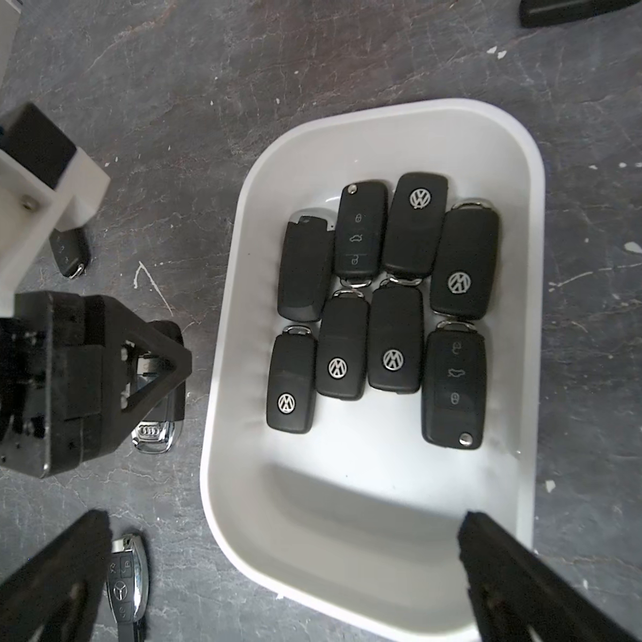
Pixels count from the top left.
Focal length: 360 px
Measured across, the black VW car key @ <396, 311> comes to 33mm.
